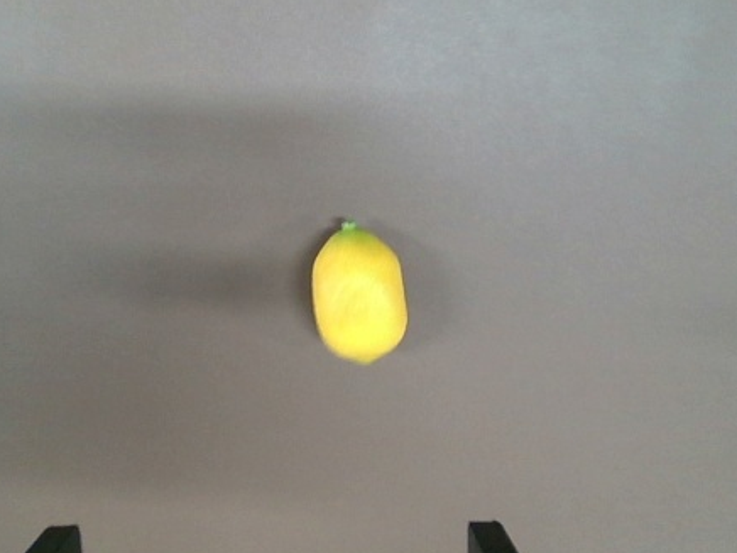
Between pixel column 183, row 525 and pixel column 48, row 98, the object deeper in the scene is pixel column 183, row 525.
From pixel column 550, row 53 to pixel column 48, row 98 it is 33.0 centimetres.
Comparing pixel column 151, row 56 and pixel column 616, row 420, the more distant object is pixel column 616, row 420.
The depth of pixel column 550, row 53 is 42.3 centimetres.
